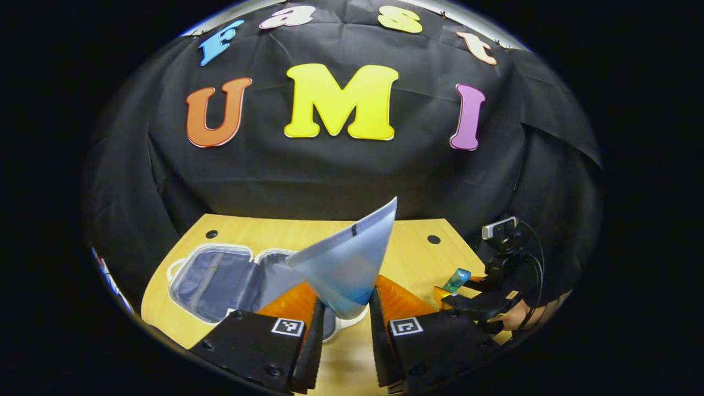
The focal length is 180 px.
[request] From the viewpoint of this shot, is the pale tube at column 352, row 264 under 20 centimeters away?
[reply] yes
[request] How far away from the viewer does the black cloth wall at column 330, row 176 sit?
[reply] Estimated at 54.0 centimeters.
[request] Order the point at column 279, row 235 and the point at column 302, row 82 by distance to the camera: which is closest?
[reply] Looks like the point at column 302, row 82.
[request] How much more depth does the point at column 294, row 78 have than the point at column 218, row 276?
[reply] 9.5 centimeters farther.
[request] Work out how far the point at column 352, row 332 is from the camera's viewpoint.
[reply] I'd estimate 25.8 centimeters.
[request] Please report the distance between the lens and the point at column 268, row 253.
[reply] I'd estimate 38.2 centimeters.
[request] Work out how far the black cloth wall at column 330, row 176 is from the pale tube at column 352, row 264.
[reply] 48.2 centimeters or so.
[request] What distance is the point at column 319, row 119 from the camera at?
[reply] I'd say 45.4 centimeters.
